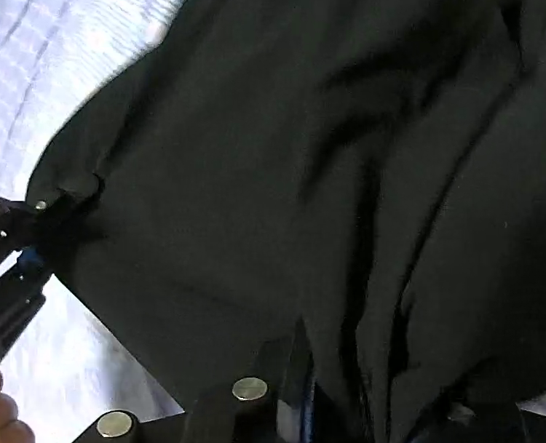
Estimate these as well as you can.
(1) Compute the depth of the point at column 57, row 398 in camera coordinates. [inches] Round it. Number only.
Solution: 14
(2) Measure how far the point at pixel column 383, row 87 and the point at column 209, row 325 are from each other. [inches] Round it. Number only.
Solution: 4
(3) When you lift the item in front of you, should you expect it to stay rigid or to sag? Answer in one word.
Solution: Sag
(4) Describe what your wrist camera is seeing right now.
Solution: A large piece of dark, nearly black fabric fills most of the view, with deep folds running through it. Behind it is a pale, whitish surface with a faint texture. Dark gripper parts with round metal fasteners show at the left and bottom edges.
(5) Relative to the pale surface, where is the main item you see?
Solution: In front of the pale surface
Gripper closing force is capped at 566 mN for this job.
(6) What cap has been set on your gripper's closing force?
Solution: 566 mN
(7) depth from camera for the point at column 464, row 1
[inches] Round it. Number only.
Solution: 5
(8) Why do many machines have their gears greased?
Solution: Grease reduces friction and wear between the gear teeth.
